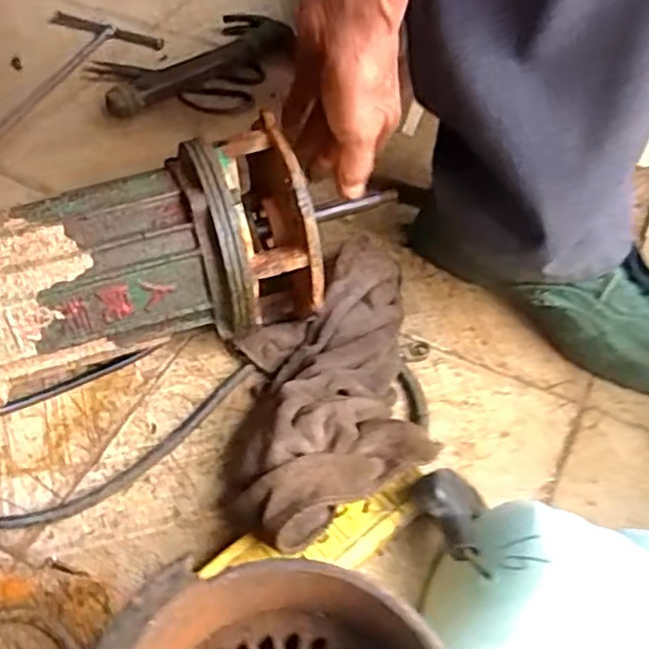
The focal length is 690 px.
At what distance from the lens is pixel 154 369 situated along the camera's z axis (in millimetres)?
544

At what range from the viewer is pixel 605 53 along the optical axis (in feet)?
1.443

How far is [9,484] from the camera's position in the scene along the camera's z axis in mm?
473

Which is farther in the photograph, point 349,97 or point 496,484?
point 496,484

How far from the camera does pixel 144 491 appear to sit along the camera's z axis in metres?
0.478

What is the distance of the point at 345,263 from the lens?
55.9 cm

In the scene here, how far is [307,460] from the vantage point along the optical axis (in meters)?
0.431

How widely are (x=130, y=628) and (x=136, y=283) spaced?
26.2 centimetres

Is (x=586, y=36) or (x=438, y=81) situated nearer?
(x=586, y=36)

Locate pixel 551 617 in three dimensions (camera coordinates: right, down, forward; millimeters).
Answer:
(126, 165, 382)

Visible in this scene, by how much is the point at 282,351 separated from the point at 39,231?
0.665 ft

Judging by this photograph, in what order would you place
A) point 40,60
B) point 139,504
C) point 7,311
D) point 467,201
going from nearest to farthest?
1. point 7,311
2. point 139,504
3. point 467,201
4. point 40,60

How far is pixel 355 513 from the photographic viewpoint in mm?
447

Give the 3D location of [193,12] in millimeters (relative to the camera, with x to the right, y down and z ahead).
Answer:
(-169, -390, 898)

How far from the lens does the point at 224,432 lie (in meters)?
0.514

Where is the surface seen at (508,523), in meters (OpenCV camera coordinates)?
(0.109, 0.120, 0.411)

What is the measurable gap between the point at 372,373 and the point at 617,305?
0.616ft

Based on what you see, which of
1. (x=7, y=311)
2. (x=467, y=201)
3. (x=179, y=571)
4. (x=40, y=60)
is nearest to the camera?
(x=179, y=571)

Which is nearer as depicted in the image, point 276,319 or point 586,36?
point 586,36

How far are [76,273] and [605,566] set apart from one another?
1.203 ft

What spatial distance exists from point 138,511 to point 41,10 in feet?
2.320

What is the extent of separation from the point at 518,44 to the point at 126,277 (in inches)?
11.14

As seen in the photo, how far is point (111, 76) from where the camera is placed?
0.797 m
